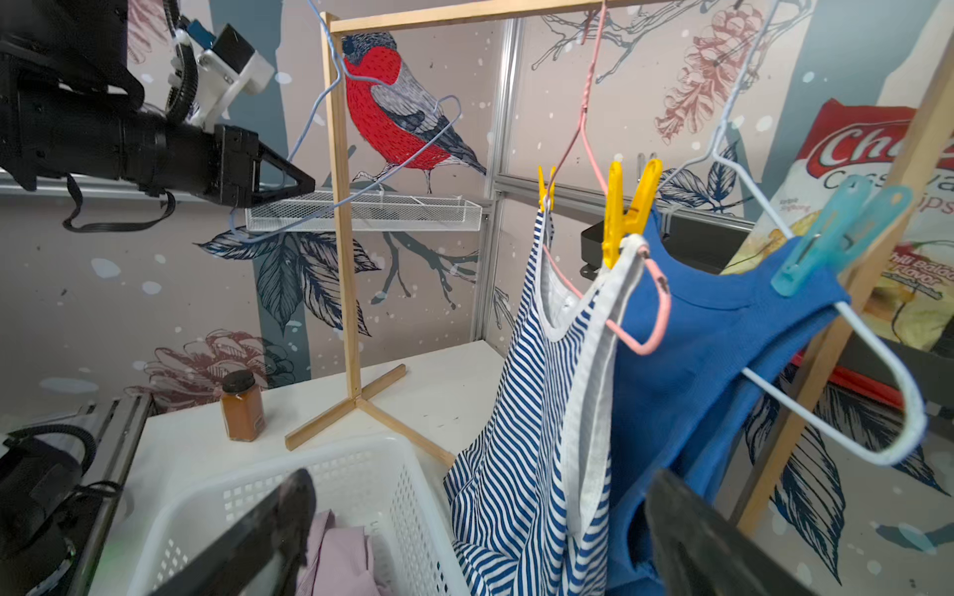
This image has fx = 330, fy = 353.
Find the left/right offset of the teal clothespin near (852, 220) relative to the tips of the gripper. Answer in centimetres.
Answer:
Should be 16.4 cm right.
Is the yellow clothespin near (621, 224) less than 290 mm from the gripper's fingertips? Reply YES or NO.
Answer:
YES
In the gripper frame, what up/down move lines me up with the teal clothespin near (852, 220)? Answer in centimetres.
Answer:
It's 4.9 cm up in the gripper's frame.
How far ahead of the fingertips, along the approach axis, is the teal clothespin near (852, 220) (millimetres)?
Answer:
About 84 mm along the axis.
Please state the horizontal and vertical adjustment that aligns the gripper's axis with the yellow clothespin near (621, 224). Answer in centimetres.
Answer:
Move 7.6 cm right and 3.8 cm up.
